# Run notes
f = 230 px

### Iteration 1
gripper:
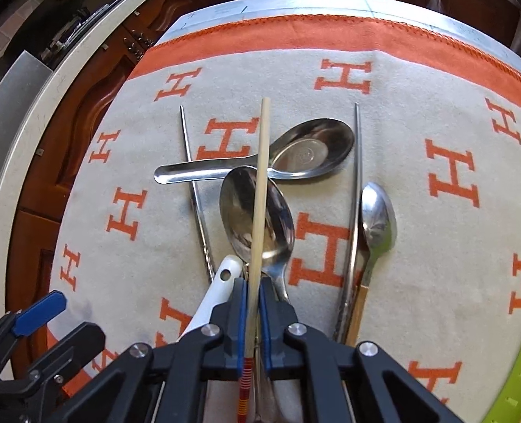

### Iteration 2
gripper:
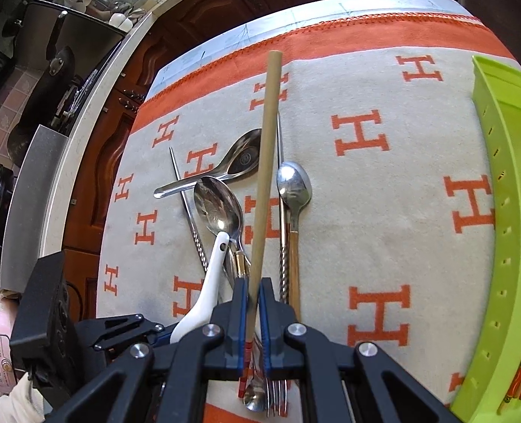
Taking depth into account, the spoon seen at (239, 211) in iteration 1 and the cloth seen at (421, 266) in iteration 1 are 5 inches apart.
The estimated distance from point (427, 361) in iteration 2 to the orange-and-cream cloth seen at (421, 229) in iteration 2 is 4 inches.
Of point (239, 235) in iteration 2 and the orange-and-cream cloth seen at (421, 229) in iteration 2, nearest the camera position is the orange-and-cream cloth seen at (421, 229) in iteration 2.
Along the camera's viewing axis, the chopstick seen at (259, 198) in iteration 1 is 4 inches out.
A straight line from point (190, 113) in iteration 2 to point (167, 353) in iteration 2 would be 12 inches long.
